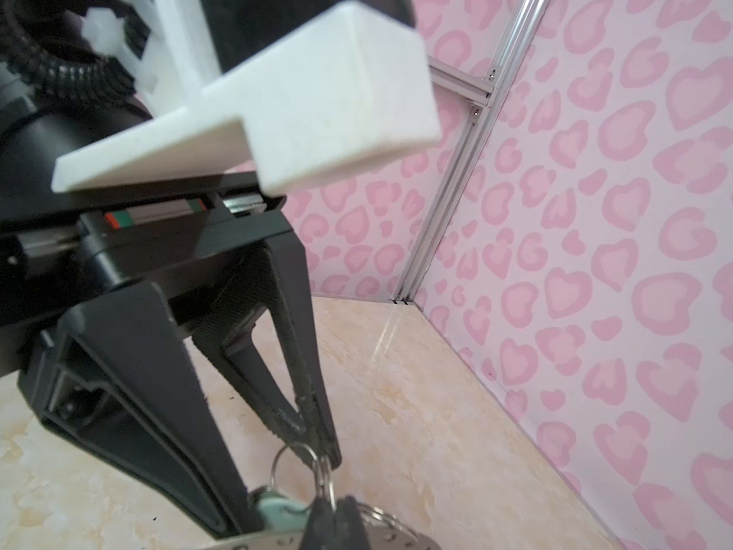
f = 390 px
sensor-to-pixel (355, 494) distance (m)	0.39
3D distance between the mint green key at (279, 508) and pixel (538, 434) (m)	0.60
the mint green key at (279, 508) z-depth (m)	0.11
pixel (397, 506) z distance from camera (m)	0.40
farther of pixel (216, 253) and pixel (538, 434)	pixel (538, 434)
